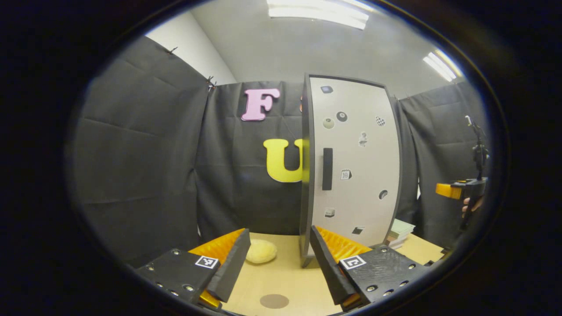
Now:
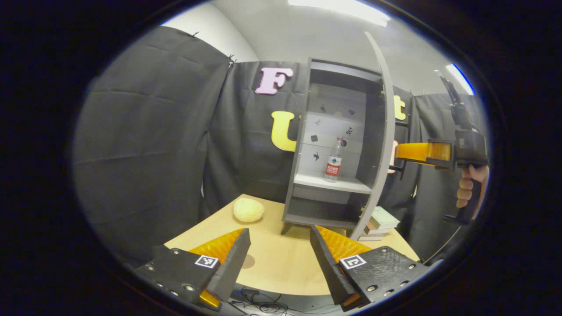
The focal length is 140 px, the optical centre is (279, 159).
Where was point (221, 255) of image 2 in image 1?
on the gripper
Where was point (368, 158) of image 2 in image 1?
hidden
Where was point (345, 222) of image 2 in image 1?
hidden
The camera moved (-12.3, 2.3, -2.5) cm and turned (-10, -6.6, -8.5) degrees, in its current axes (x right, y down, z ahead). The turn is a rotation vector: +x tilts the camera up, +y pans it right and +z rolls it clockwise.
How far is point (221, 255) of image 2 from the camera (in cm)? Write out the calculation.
Same point in image 1: it moves with the camera, so can't triangulate
Estimated depth ≈ 8.4 cm
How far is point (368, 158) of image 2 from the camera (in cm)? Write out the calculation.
Same point in image 1: hidden, so can't triangulate
Estimated depth ≈ 64.0 cm
